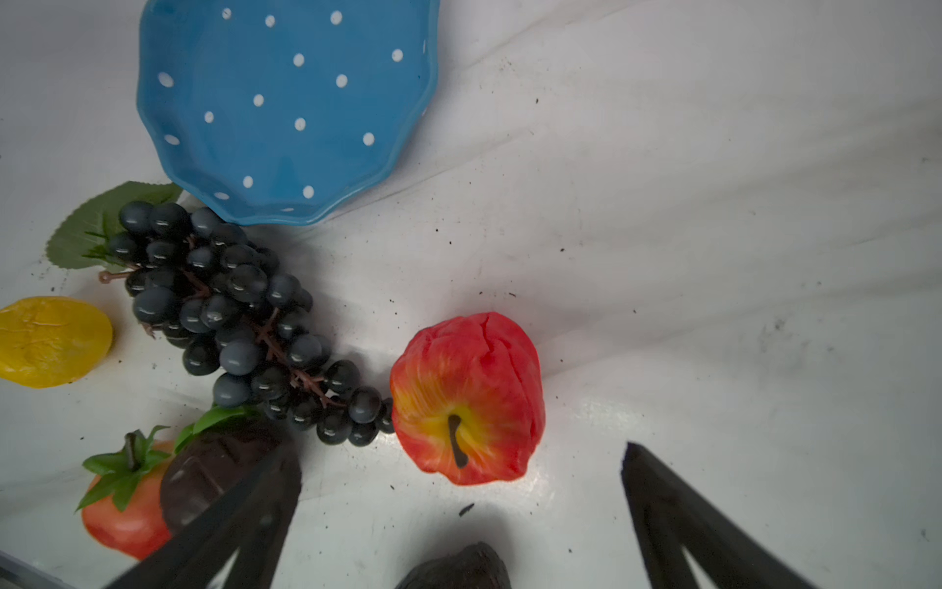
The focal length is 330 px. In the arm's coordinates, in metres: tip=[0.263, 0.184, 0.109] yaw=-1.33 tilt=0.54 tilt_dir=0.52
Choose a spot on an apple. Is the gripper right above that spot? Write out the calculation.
Apple: at (469, 412)
Where the gripper would land: (475, 428)
Offset right in the picture ≈ -0.003 m
Offset up in the picture ≈ 0.006 m
Picture right, in the arm's axes = (cos(yaw), sin(yaw)) = (cos(-1.33), sin(-1.33)) = (0.238, -0.971)
Picture up, in the arm's axes = (-sin(yaw), cos(yaw)) = (0.971, 0.238)
Move = offset right × picture right + offset up × picture up = -0.003 × (0.238, -0.971) + 0.006 × (0.971, 0.238) = (0.005, 0.004) m
Target = tip + move = (0.263, 0.184) + (0.005, 0.004) = (0.268, 0.188) m
Length of the move = √(0.005² + 0.004²) = 0.006 m
Lined up (within 0.02 m)? 0.006 < 0.02, so yes
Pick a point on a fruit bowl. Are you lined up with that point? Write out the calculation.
Fruit bowl: at (286, 93)
Where the gripper would land: (475, 428)
Offset right in the picture ≈ -0.127 m
Offset up in the picture ≈ 0.166 m
Picture right, in the arm's axes = (cos(yaw), sin(yaw)) = (cos(-1.33), sin(-1.33)) = (0.238, -0.971)
Picture up, in the arm's axes = (-sin(yaw), cos(yaw)) = (0.971, 0.238)
Move = offset right × picture right + offset up × picture up = -0.127 × (0.238, -0.971) + 0.166 × (0.971, 0.238) = (0.131, 0.163) m
Target = tip + move = (0.263, 0.184) + (0.131, 0.163) = (0.394, 0.347) m
Length of the move = √(0.131² + 0.163²) = 0.209 m
Lined up (within 0.02 m)? 0.209 ≥ 0.02, so no
